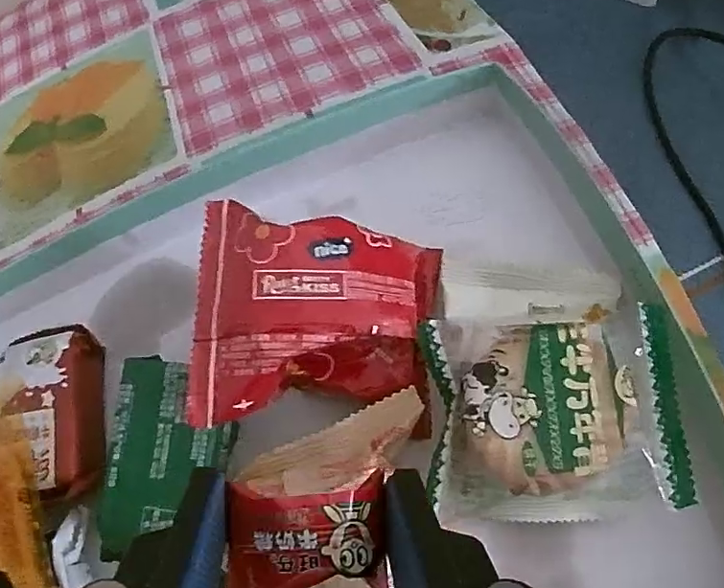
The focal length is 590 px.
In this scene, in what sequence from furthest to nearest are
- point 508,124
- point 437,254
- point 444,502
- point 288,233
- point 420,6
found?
point 420,6
point 508,124
point 437,254
point 288,233
point 444,502

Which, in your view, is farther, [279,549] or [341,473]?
[341,473]

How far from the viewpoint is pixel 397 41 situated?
282mm

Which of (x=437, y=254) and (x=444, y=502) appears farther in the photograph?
(x=437, y=254)

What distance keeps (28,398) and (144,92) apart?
0.594ft

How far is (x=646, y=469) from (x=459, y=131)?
159mm

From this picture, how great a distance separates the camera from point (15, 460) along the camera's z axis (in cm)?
17.5

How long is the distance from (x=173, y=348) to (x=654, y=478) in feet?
0.593

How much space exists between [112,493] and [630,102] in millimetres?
273

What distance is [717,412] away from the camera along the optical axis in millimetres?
161

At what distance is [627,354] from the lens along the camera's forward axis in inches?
6.35

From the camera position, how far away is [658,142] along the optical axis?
238mm

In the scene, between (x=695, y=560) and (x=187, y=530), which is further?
(x=695, y=560)

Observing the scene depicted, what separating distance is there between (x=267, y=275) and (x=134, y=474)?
81mm

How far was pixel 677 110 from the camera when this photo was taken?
24.4 centimetres

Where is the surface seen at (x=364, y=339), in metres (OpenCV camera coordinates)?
(0.001, 0.014, 0.176)

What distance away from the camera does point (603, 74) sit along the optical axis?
258 millimetres

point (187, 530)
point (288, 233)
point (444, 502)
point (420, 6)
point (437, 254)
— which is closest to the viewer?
point (187, 530)

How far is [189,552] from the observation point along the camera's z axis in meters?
0.081

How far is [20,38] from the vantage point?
0.326 metres

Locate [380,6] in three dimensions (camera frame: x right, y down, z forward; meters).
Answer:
(0.013, -0.158, 0.296)

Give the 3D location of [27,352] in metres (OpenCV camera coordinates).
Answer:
(-0.132, 0.022, 0.207)

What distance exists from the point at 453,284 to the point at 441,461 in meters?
0.065
